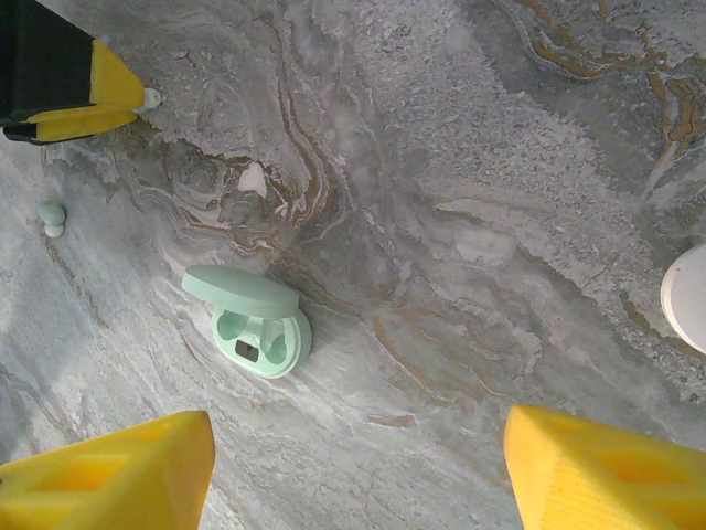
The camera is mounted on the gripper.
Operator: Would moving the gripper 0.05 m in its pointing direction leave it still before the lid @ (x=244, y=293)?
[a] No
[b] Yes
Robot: [b] Yes
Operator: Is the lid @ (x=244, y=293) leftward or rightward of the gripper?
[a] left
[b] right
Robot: [a] left
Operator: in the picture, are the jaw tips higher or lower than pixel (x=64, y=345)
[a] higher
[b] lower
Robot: [b] lower
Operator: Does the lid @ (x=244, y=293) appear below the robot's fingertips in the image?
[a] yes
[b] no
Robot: [b] no
